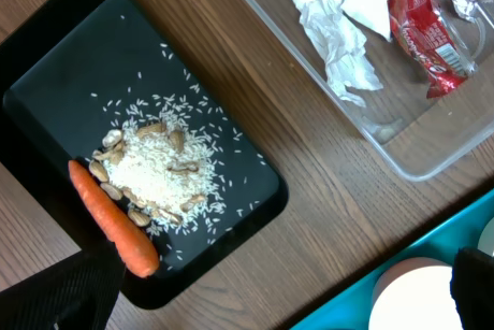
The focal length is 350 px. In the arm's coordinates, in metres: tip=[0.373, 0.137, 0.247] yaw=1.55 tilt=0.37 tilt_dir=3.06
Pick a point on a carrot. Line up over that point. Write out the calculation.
Carrot: at (137, 253)
Going straight down, the gripper lands at: (282, 148)
Error right in the image ≈ -0.135 m
Error up in the image ≈ -0.096 m
Image right, in the arm's axes = (cos(yaw), sin(yaw)) = (cos(1.55), sin(1.55)) = (0.021, 1.000)
Image up, in the arm's axes = (-sin(yaw), cos(yaw)) = (-1.000, 0.021)
Move = error right · image right + error up · image up = -0.135 · (0.021, 1.000) + (-0.096) · (-1.000, 0.021) = (0.093, -0.137) m
Target = tip + move = (0.373, 0.137) + (0.093, -0.137) = (0.466, 0.000) m
Length of the move = √(0.093² + (-0.137)²) = 0.166 m
Lined up to begin with (within 0.02 m)? 0.166 ≥ 0.02, so no
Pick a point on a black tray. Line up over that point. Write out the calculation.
Black tray: at (87, 41)
Going straight down, the gripper lands at: (282, 148)
Error right in the image ≈ -0.186 m
Error up in the image ≈ 0.102 m
Image right, in the arm's axes = (cos(yaw), sin(yaw)) = (cos(1.55), sin(1.55)) = (0.021, 1.000)
Image up, in the arm's axes = (-sin(yaw), cos(yaw)) = (-1.000, 0.021)
Move = error right · image right + error up · image up = -0.186 · (0.021, 1.000) + 0.102 · (-1.000, 0.021) = (-0.106, -0.184) m
Target = tip + move = (0.373, 0.137) + (-0.106, -0.184) = (0.267, -0.047) m
Length of the move = √((-0.106)² + (-0.184)²) = 0.212 m
Lined up to begin with (within 0.02 m)? 0.212 ≥ 0.02, so no
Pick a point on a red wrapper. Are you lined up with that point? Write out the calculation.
Red wrapper: at (419, 29)
Going straight down, the gripper lands at: (282, 148)
Error right in the image ≈ 0.122 m
Error up in the image ≈ 0.111 m
Image right, in the arm's axes = (cos(yaw), sin(yaw)) = (cos(1.55), sin(1.55)) = (0.021, 1.000)
Image up, in the arm's axes = (-sin(yaw), cos(yaw)) = (-1.000, 0.021)
Move = error right · image right + error up · image up = 0.122 · (0.021, 1.000) + 0.111 · (-1.000, 0.021) = (-0.108, 0.124) m
Target = tip + move = (0.373, 0.137) + (-0.108, 0.124) = (0.265, 0.261) m
Length of the move = √((-0.108)² + 0.124²) = 0.164 m
Lined up (within 0.02 m)? 0.164 ≥ 0.02, so no
